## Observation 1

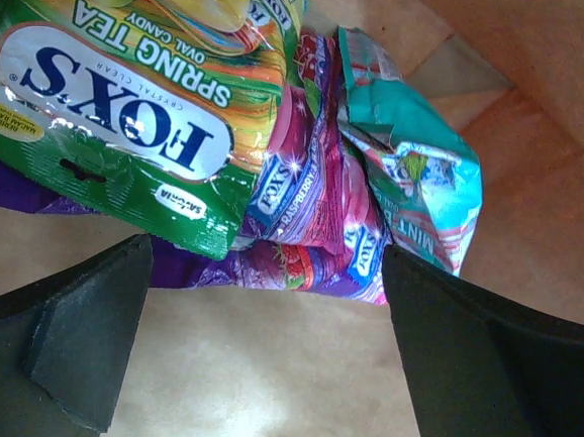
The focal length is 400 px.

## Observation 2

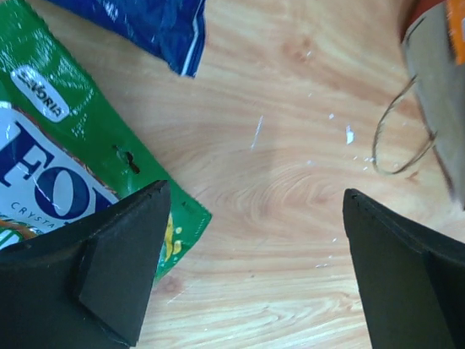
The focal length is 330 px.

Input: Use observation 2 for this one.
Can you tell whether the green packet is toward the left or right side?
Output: left
